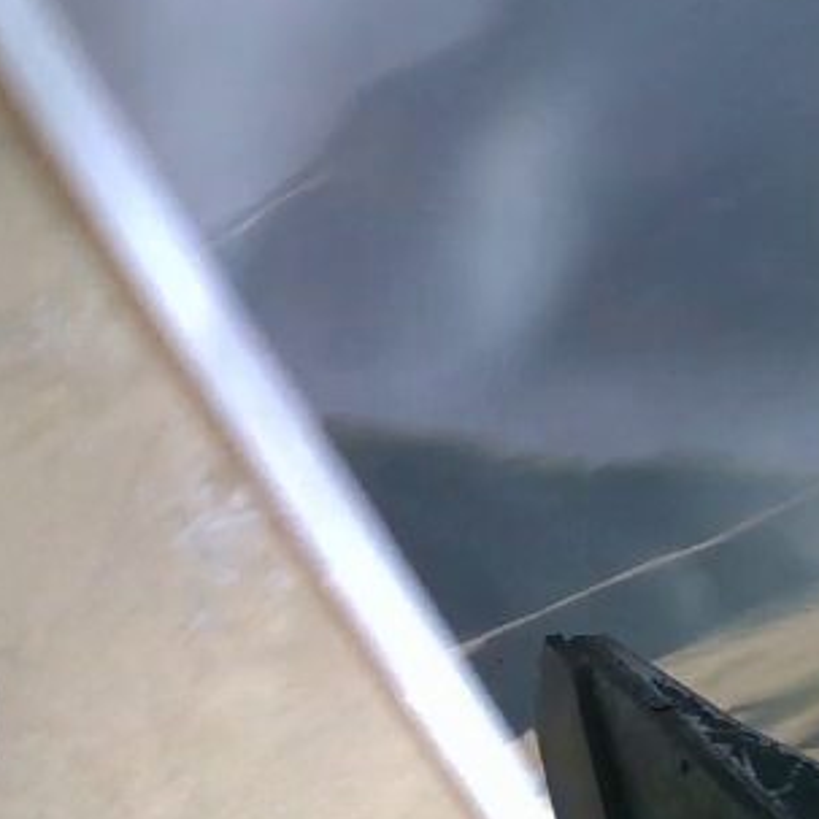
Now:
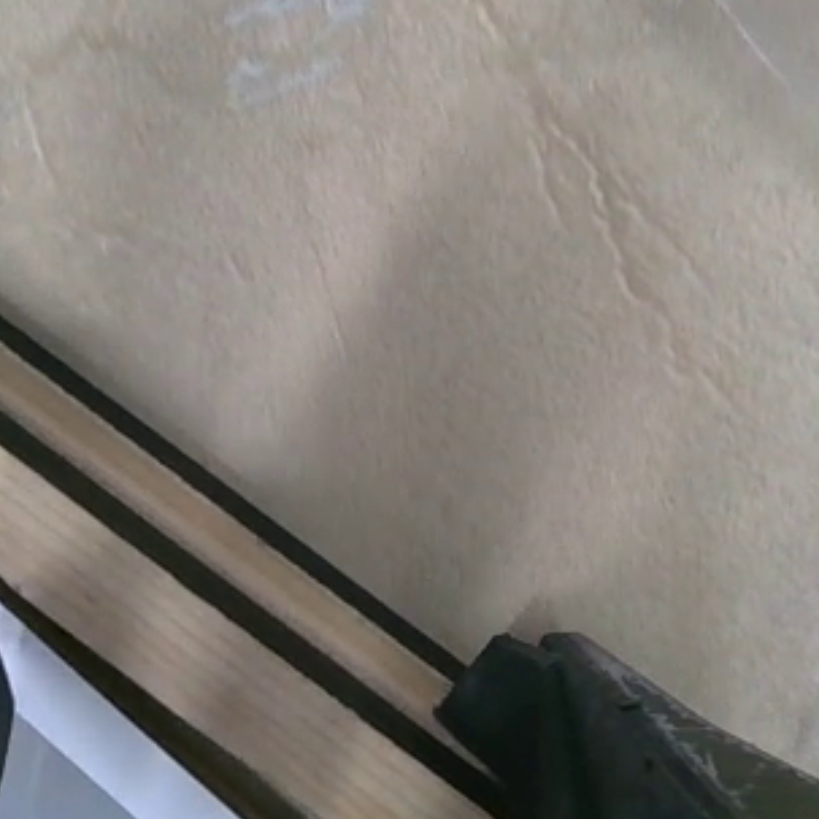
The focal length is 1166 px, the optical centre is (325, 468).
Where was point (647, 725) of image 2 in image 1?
on the gripper
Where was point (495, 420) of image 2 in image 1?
out of view
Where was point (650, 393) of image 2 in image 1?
out of view
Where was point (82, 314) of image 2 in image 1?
out of view
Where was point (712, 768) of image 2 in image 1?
on the gripper
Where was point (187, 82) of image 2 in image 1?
out of view
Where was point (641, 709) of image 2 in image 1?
on the gripper
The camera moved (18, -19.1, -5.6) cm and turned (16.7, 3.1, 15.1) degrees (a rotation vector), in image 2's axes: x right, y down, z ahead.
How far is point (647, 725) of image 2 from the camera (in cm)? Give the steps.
Same point in image 1: it moves with the camera, so can't triangulate
Depth by eye ≈ 11.0 cm
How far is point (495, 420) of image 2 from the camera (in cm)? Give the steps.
Same point in image 1: out of view, so can't triangulate
Depth by eye ≈ 14.2 cm
